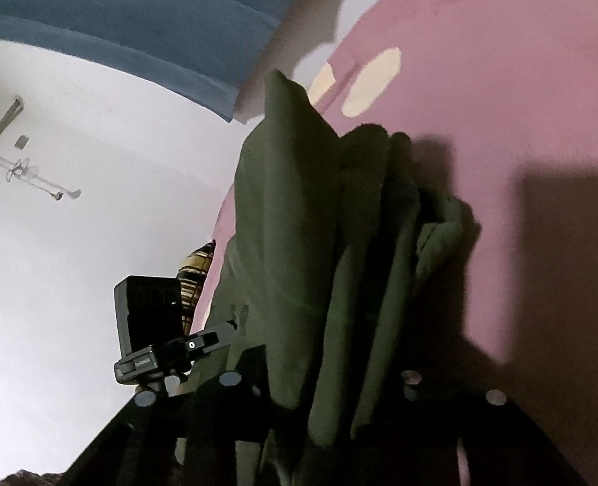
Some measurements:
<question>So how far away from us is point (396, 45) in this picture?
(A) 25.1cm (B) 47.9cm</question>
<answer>A</answer>
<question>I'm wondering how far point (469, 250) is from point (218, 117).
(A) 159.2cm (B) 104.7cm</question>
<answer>B</answer>
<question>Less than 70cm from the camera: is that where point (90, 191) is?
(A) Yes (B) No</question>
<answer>B</answer>
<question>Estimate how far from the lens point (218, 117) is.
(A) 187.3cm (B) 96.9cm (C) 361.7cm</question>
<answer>B</answer>
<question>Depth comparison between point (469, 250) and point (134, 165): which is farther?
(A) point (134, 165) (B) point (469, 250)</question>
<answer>A</answer>
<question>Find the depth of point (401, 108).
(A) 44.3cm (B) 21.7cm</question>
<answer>B</answer>
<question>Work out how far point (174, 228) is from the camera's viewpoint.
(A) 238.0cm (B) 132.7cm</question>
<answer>B</answer>
